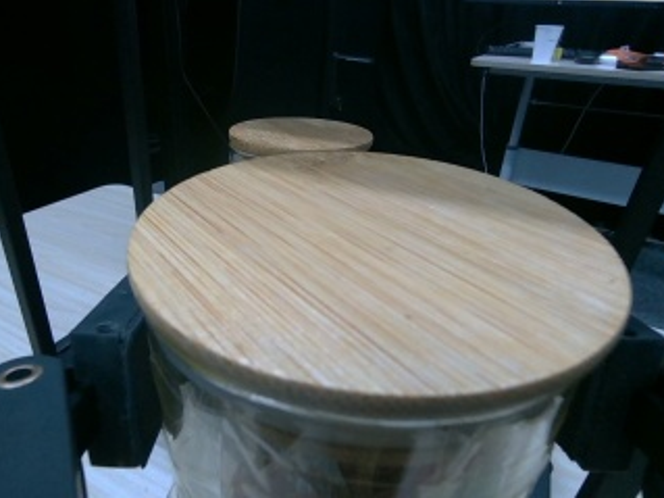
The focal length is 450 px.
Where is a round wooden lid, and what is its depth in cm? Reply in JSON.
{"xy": [367, 284], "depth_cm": 6.4}
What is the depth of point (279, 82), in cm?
160.7
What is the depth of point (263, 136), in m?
0.198
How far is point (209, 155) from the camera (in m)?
1.756
